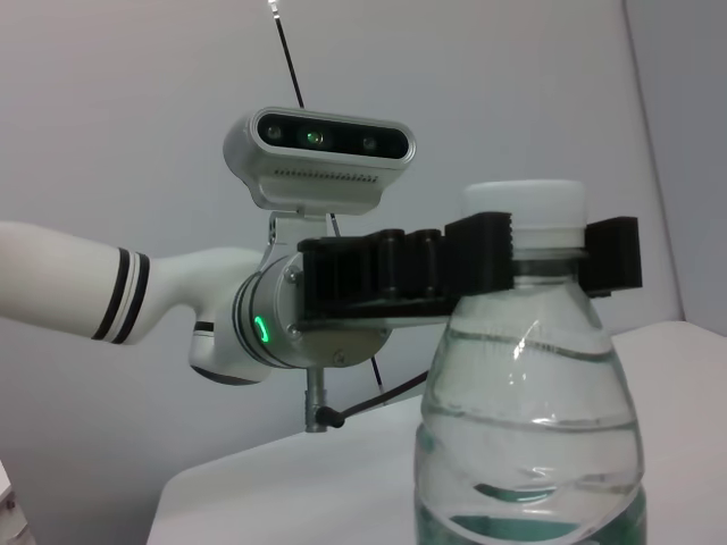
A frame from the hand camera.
Question: What depth does the camera see point (379, 105) at?
A) 0.721 meters
B) 1.011 meters
Answer: A

Question: How much distance separates the camera from point (57, 178)?
A) 0.691 meters
B) 1.450 meters
C) 0.329 meters
Answer: A

Question: How much is the distance from point (57, 178) to point (34, 17)?
A) 0.154 meters
B) 0.255 meters
Answer: A

Question: What's the distance from my viewpoint to point (55, 105)?
A) 1.815 meters
B) 1.112 meters
C) 0.417 meters
D) 0.681 meters
Answer: D

Question: I want to know how far point (34, 17) is from the camera.
A) 0.667 meters
B) 1.387 meters
C) 2.883 meters
Answer: A

Question: I need the actual distance from point (379, 105) to point (10, 156), not the on-screen one.
A) 0.208 meters
B) 0.369 meters
C) 0.117 meters
Answer: B

Question: Please report the distance between the lens and point (265, 412).
A) 0.765 meters
B) 0.454 meters
C) 0.160 meters
D) 0.270 meters
Answer: A

Question: From this vantage point, how far off is point (10, 156)?
A) 0.680 meters
B) 0.453 meters
Answer: A

